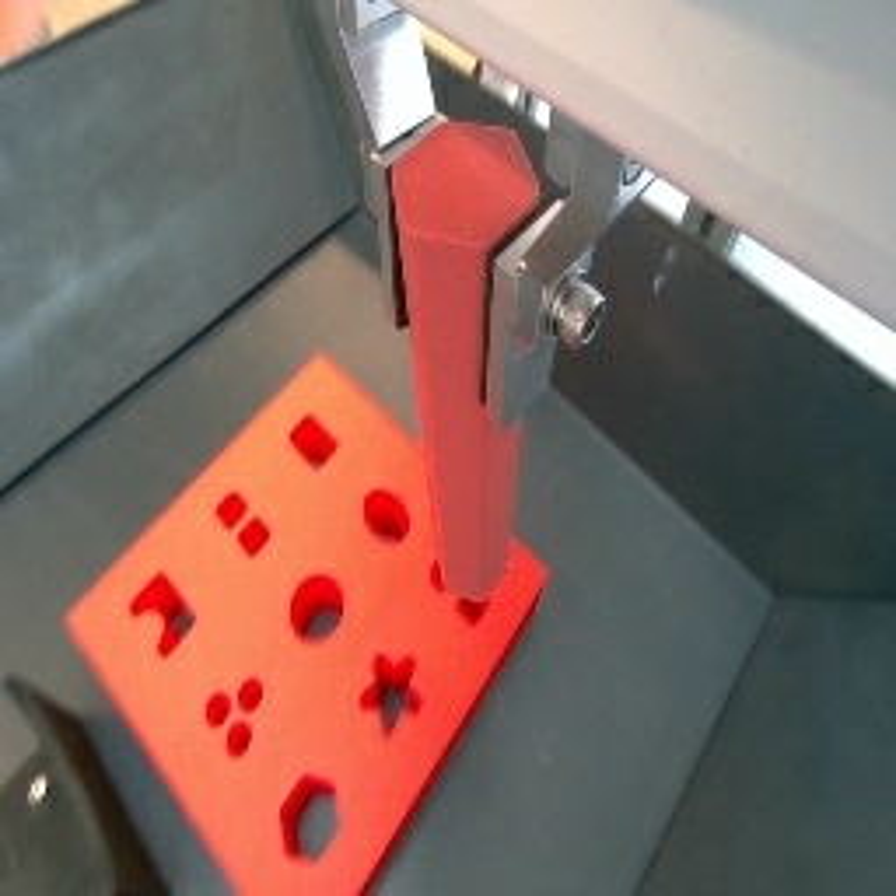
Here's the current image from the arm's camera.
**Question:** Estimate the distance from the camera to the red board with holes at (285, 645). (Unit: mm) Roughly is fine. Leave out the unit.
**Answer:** 352

